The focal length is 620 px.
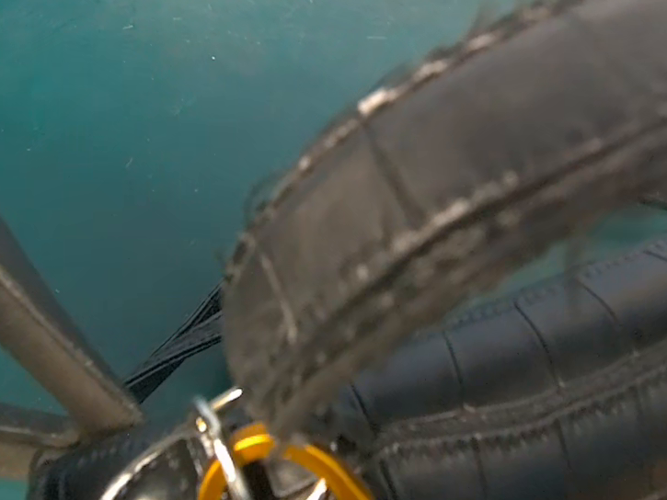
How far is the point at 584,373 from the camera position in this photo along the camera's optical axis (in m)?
0.117

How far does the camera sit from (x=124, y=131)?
393 millimetres

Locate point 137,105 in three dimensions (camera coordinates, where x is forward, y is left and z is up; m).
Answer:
(0.409, 0.131, 0.091)

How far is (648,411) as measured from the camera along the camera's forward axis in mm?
115

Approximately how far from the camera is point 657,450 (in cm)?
11.5

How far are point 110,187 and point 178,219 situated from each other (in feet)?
0.174

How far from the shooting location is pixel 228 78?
1.379ft

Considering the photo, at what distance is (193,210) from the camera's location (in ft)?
1.121

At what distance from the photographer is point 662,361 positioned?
11.6 centimetres

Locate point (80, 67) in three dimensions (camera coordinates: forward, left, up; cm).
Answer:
(44.6, 18.4, 12.4)

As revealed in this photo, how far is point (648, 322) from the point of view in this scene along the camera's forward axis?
12.0 cm

